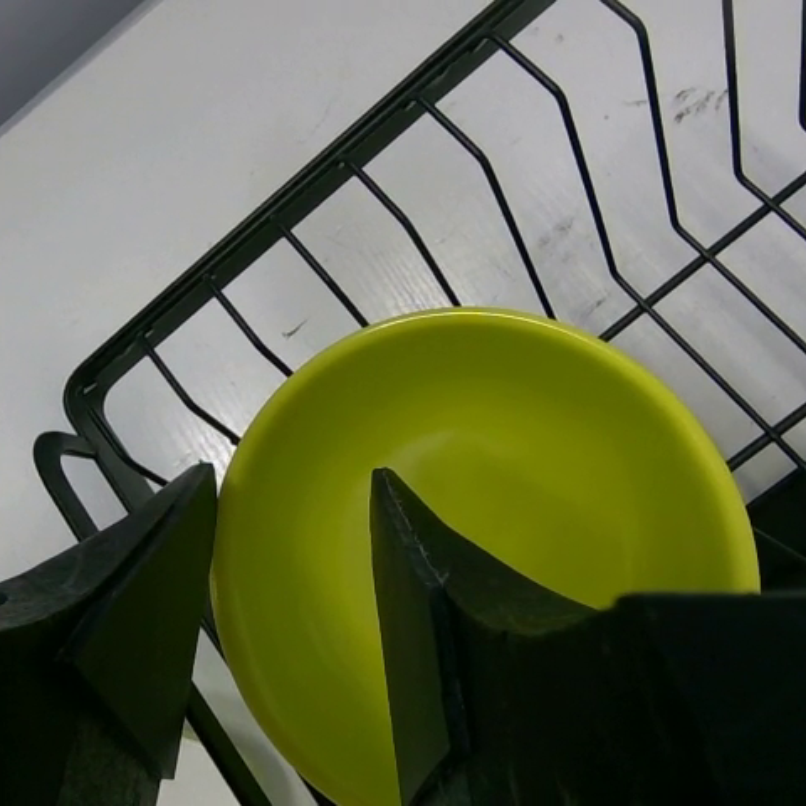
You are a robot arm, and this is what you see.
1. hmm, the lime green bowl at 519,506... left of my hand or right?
I'd say right.
